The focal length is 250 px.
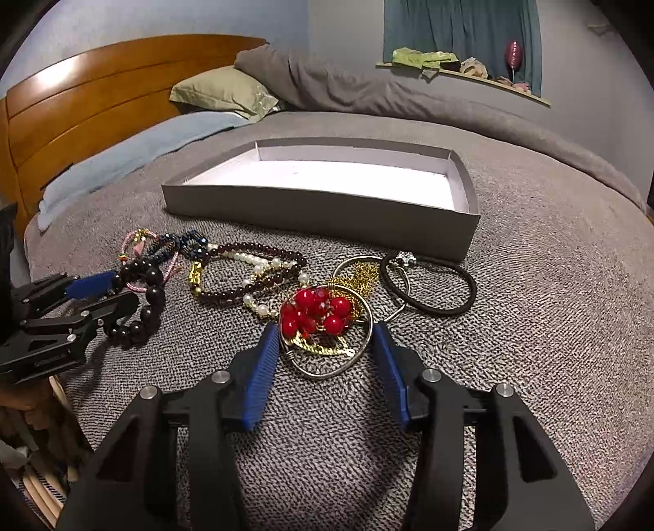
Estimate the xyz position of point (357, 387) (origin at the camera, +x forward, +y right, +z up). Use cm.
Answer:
(10.7, 1.6, -5.5)

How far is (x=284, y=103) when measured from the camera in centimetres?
92.5

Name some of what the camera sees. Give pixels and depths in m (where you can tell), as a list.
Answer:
- green pillow (225,92): 0.779 m
- empty grey box (319,213): 0.168 m
- wooden headboard (82,119)
- silver ring (317,313)
- black hair tie (433,286)

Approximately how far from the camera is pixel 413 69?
157.2 cm

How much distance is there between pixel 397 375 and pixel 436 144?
0.515 metres

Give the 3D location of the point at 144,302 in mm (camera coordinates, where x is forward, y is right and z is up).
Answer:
(152, -134, -26)

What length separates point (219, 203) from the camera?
197 mm

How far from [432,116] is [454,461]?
3.008 ft

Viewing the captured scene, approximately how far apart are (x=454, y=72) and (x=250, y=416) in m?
2.470

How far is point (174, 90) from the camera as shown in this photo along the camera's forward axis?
0.759 m

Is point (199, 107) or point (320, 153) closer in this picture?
point (320, 153)

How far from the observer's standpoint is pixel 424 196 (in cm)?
22.9

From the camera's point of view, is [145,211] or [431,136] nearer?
[145,211]

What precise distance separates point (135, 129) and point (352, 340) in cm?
113.1

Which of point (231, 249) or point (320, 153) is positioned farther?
point (320, 153)

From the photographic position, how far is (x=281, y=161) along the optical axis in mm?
351

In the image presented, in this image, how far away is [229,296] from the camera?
13.5cm

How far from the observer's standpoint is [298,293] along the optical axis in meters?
0.119
